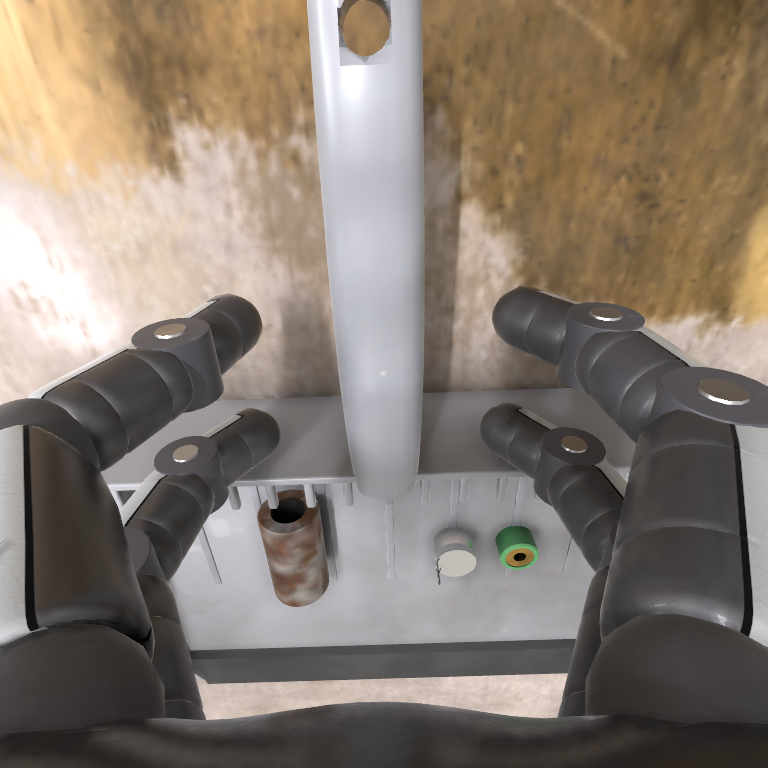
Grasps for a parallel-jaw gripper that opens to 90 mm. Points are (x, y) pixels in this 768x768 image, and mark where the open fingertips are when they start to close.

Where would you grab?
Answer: [[409, 551], [495, 539]]

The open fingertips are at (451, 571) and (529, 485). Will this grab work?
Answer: No

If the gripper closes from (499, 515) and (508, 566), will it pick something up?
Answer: Yes

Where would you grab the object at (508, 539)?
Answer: [[479, 580], [552, 494]]

